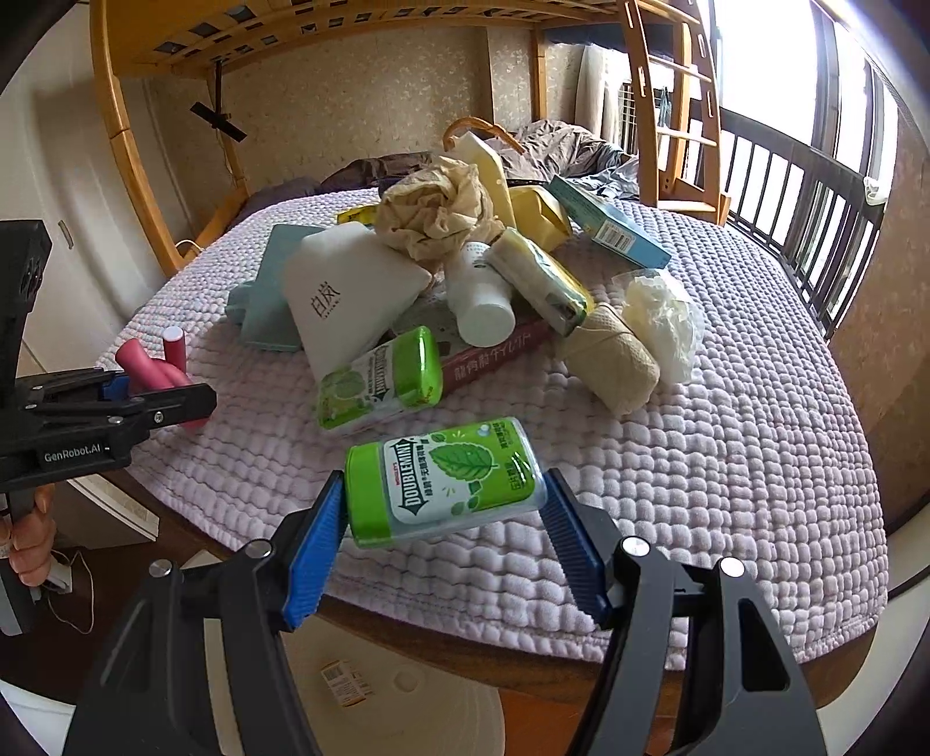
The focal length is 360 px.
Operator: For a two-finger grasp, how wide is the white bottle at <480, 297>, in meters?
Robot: 0.031 meters.
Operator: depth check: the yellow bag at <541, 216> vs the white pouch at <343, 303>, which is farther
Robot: The yellow bag.
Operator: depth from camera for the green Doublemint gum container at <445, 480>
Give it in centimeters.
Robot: 11.4 centimeters.
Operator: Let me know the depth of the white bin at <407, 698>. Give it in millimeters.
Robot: 358 millimeters.
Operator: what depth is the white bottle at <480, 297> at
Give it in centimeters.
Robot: 16.0 centimeters.
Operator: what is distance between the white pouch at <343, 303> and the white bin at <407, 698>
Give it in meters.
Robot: 0.491 meters.
